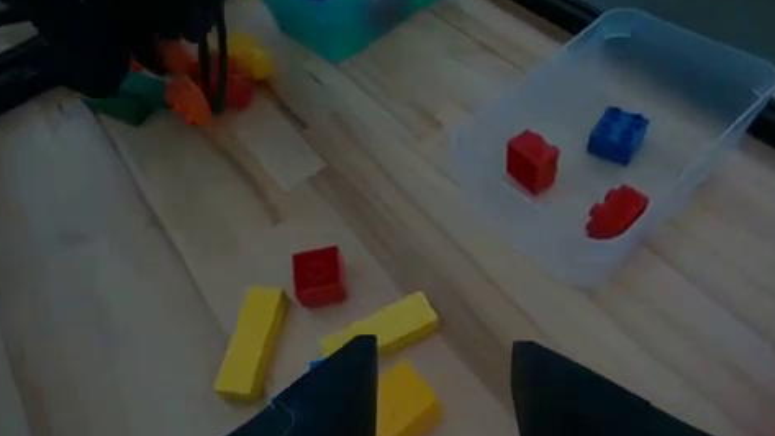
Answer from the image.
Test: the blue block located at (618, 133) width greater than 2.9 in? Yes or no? no
